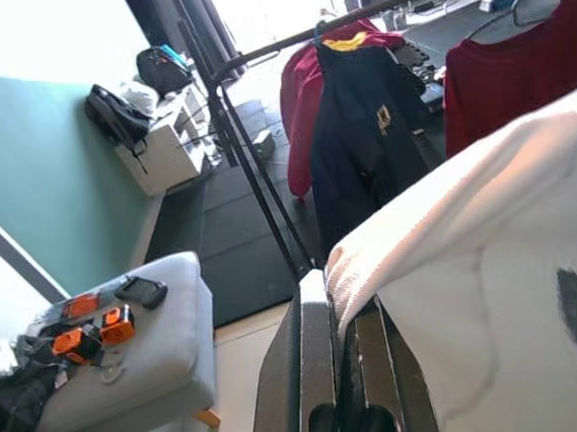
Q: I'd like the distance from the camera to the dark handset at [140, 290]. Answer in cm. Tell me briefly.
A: 113.1 centimeters or so.
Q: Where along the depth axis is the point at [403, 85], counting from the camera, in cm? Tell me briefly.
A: Around 87.2 centimeters.
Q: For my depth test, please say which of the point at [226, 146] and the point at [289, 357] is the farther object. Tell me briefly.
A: It's the point at [226, 146].
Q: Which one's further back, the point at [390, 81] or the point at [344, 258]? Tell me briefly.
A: The point at [390, 81] is deeper.
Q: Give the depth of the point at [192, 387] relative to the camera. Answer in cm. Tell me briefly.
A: I'd estimate 97.3 centimeters.
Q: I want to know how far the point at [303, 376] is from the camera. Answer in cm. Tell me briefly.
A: Roughly 6.9 centimeters from the viewpoint.
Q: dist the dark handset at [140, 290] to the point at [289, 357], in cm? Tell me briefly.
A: 114.9 centimeters or so.
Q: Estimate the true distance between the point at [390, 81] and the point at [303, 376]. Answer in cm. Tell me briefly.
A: Approximately 87.2 centimeters.
